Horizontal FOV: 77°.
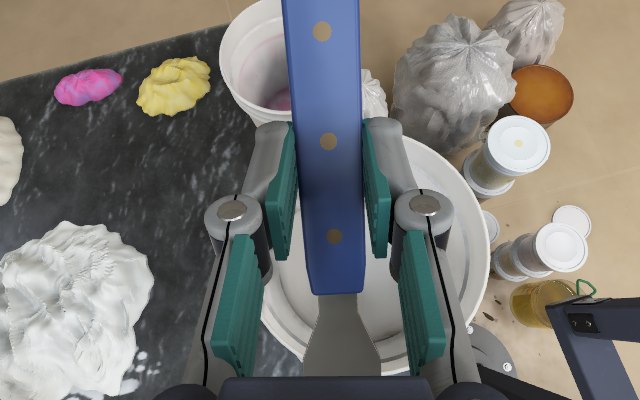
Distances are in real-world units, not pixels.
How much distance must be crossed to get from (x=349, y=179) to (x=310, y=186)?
0.046 ft

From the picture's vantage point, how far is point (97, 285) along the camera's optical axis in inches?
20.77

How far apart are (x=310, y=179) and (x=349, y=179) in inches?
0.54

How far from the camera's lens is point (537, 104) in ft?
4.382

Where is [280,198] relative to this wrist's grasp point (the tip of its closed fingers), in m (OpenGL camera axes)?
(-0.014, -0.009, 0.025)

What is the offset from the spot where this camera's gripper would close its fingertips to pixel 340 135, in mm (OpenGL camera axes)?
(4, 13, -1)

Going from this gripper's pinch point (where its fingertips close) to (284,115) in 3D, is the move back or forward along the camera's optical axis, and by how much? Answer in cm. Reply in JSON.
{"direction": "forward", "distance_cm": 29.4}

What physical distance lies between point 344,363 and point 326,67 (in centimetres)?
12.1

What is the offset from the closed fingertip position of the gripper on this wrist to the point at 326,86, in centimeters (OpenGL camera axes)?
(-0.1, 2.8, 0.4)

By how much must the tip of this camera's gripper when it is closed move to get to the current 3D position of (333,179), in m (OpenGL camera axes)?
(0.002, -0.002, -0.005)

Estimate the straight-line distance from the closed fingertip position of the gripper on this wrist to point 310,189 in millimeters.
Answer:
11

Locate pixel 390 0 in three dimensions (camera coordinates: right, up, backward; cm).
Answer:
(30.1, 85.1, -171.1)

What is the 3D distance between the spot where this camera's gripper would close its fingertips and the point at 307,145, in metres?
0.012

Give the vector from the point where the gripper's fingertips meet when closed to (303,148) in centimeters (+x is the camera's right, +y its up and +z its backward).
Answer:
(-0.9, 0.8, -0.2)

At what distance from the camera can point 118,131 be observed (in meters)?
0.617

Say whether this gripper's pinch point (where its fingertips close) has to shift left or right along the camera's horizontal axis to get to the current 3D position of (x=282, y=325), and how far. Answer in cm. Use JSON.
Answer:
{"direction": "left", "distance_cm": 3.6}

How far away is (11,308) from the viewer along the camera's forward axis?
50.7 centimetres

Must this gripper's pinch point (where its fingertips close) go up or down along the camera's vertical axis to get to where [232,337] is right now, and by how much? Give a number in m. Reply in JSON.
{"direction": "down", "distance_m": 0.037}

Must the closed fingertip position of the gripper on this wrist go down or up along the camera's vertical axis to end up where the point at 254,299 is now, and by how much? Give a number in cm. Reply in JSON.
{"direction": "down", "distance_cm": 3.4}

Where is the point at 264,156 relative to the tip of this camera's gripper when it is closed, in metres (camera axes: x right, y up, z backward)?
(-0.020, 0.004, 0.013)
